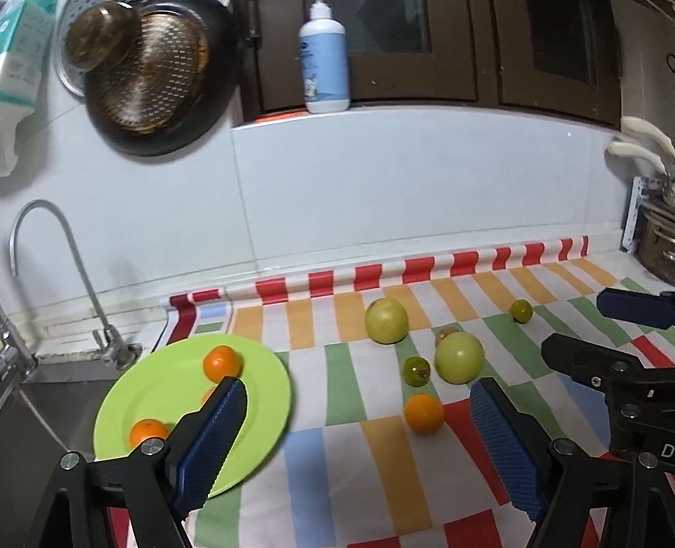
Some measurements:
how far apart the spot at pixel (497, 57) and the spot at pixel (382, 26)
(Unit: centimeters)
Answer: 20.0 centimeters
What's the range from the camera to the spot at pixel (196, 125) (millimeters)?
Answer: Estimated at 344 millimeters.
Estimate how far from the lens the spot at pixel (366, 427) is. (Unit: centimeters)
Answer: It's roughly 25.7 centimeters from the lens.
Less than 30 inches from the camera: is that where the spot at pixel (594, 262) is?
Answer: Yep.
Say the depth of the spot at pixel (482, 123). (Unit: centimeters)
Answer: 39.6 centimeters or so.
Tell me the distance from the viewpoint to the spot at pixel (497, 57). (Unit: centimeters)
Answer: 40.9 centimeters, roughly.
